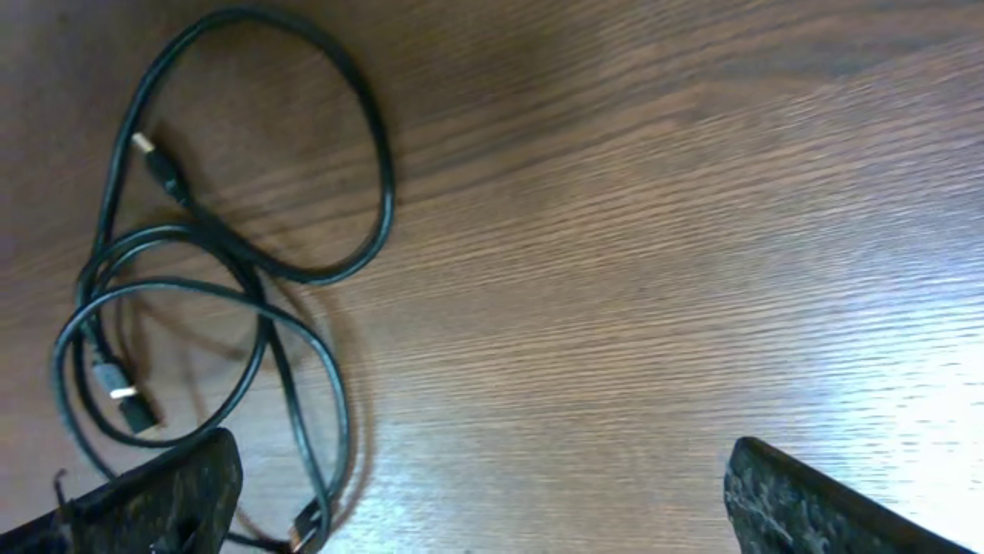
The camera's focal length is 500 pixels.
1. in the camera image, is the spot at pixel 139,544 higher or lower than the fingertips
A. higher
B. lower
B
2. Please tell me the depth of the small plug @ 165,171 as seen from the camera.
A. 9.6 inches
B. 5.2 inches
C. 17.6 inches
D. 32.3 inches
A
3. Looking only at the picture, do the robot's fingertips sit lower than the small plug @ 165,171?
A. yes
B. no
A
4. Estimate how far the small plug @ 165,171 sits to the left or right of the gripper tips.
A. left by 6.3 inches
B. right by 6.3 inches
A
